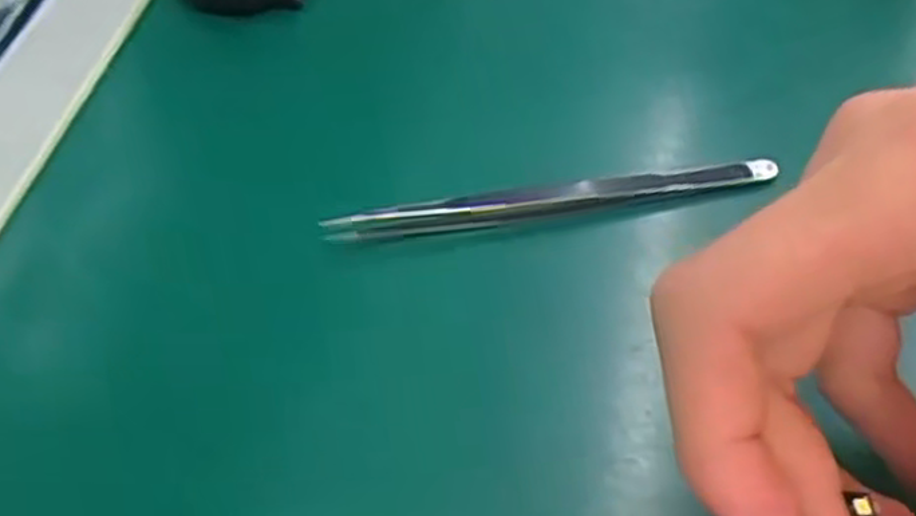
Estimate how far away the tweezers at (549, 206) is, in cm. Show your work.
Edge pixels: (322, 232), (779, 172)
Physical size across the view ≈ 13.5 cm
Apparent size = √((779 - 322)² + (232 - 172)²) = 461 px
Focal length ≈ 940 px
Distance from the camera = focal length · physical size / apparent size = 940 · 13.5 / 461 = 27.5 cm
